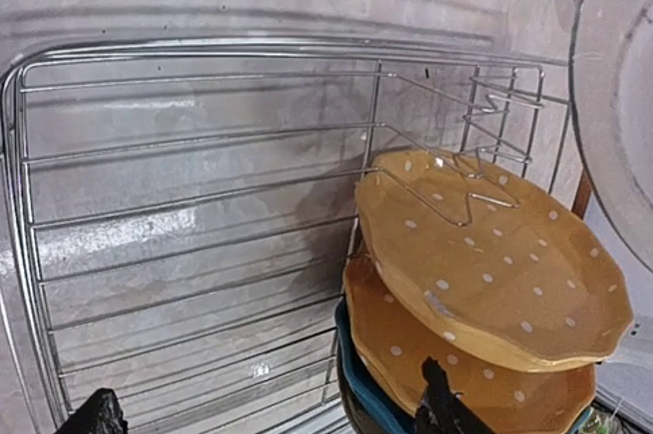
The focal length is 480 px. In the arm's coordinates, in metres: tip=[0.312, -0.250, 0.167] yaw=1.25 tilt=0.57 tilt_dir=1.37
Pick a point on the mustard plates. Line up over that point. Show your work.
Mustard plates: at (491, 262)
Going straight down, the gripper lands at: (83, 175)
Error right in the image ~ 0.193 m
Error up in the image ~ -0.066 m
Image right, in the arm's axes = (cos(yaw), sin(yaw)) = (cos(1.25), sin(1.25)) = (0.315, 0.949)
Image up, in the arm's axes = (-sin(yaw), cos(yaw)) = (-0.949, 0.315)
Move = error right * image right + error up * image up = 0.193 * (0.315, 0.949) + (-0.066) * (-0.949, 0.315) = (0.123, 0.162) m
Goal = tip + move = (0.312, -0.250) + (0.123, 0.162) = (0.435, -0.088) m
Length of the move = sqrt(0.123**2 + 0.162**2) = 0.203 m
Lined up before the move (within 0.02 m)? 0.203 >= 0.02, so no
